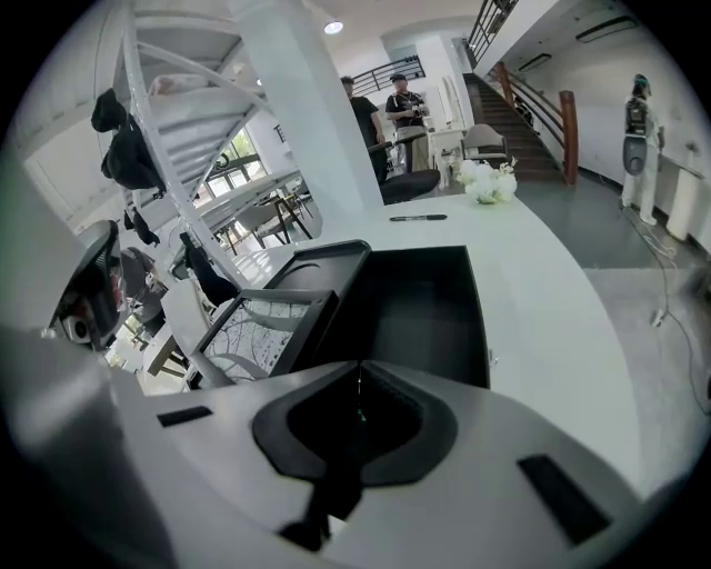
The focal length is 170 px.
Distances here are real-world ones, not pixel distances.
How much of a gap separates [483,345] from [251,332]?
0.189 meters

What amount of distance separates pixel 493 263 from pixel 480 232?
95mm

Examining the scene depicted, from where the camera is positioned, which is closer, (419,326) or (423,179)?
(419,326)

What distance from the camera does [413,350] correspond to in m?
0.159

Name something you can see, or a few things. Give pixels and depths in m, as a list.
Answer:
- box [429,301]: 0.195 m

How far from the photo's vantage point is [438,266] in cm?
19.4

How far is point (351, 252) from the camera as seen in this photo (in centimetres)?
21.4

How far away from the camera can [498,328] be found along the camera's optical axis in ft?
0.458

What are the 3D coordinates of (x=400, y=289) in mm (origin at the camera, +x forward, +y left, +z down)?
(225, -54, 11)

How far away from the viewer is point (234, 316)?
0.167m

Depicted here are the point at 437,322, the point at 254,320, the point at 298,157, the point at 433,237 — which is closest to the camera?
the point at 254,320

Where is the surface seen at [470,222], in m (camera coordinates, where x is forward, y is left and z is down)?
(0.302, -0.228, -0.122)

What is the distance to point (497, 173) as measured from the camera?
0.950 ft

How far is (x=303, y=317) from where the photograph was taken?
0.128 meters

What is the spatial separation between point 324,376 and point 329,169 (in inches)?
26.26

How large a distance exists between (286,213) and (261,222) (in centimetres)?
25.5

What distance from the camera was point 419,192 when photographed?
0.861m

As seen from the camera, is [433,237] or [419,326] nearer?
[419,326]
